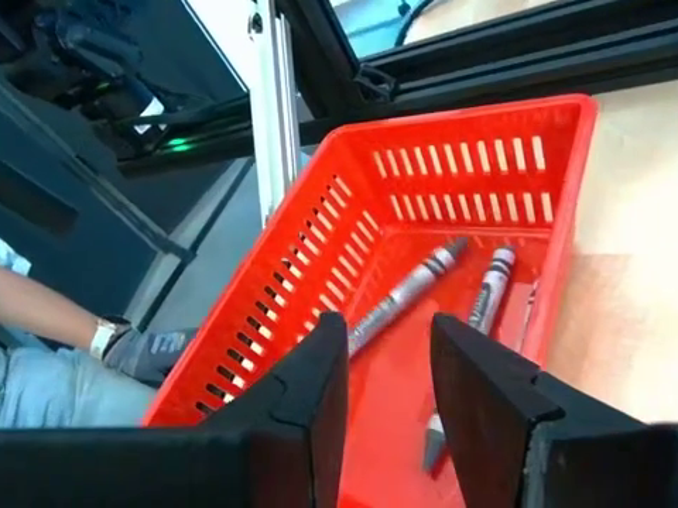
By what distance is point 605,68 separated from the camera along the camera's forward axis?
8.68 inches

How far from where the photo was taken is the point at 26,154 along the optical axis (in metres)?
1.680

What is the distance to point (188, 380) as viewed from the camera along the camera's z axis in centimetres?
15.7

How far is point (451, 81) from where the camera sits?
274 mm

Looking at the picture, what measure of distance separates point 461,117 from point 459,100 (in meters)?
0.099

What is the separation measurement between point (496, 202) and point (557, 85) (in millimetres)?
91

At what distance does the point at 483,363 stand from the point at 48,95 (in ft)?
1.456

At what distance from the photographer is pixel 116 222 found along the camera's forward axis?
1930 mm

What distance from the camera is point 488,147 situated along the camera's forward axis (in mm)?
178

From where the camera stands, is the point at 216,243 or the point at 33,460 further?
the point at 216,243

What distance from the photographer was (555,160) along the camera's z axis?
0.545ft

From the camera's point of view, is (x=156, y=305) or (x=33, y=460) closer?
(x=33, y=460)

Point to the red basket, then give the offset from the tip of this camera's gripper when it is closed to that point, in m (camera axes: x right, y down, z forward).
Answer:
[456, 124], offset (0.033, -0.070, 0.071)

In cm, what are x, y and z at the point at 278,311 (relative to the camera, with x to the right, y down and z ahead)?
(-2.4, 2.3, 18.6)

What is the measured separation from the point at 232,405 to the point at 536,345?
7.7cm

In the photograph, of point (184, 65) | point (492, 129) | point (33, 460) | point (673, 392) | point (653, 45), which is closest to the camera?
point (33, 460)

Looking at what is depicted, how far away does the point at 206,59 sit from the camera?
2190 mm

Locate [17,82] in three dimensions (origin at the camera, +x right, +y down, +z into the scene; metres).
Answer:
(-0.261, -0.140, 0.374)
